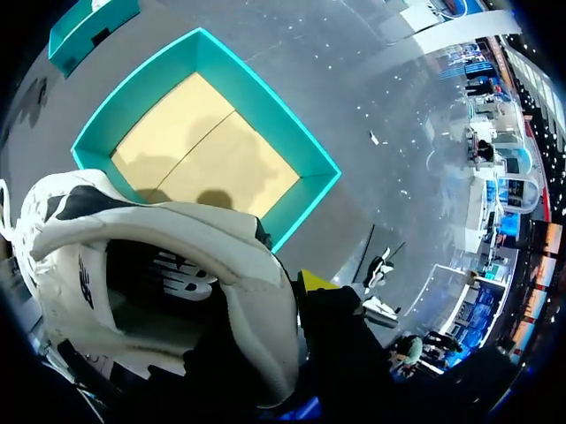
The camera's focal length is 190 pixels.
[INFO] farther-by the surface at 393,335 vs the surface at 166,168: 1.816 meters.
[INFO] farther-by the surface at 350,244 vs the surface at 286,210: 0.170 meters.
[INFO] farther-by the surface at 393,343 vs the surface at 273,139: 1.880 meters.
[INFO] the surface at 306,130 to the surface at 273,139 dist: 0.103 meters.
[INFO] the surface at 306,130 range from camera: 0.272 meters.
